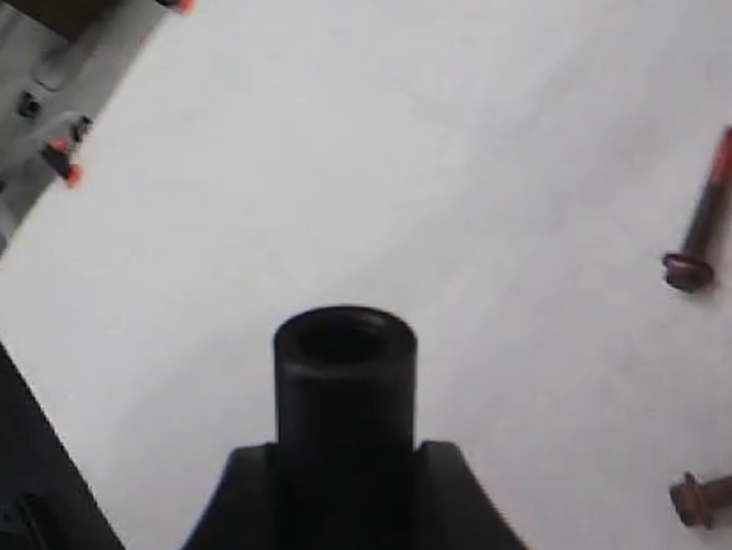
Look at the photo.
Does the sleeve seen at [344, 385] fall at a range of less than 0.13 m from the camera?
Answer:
Yes.
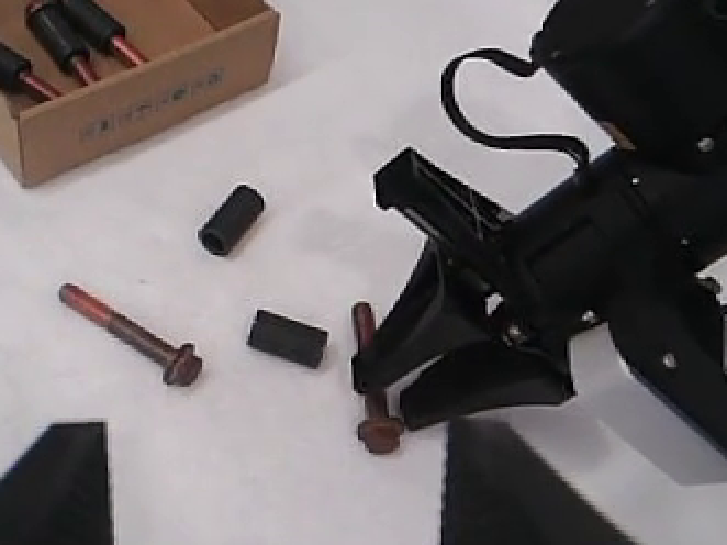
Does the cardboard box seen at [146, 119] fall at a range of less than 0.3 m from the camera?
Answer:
No.
